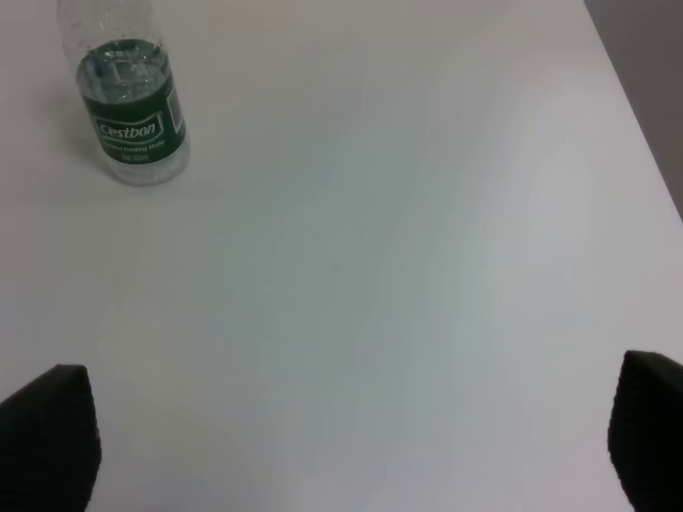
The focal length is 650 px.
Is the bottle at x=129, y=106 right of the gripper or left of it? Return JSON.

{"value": "left"}

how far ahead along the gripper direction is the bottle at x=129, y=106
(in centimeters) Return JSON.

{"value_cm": 29.0}

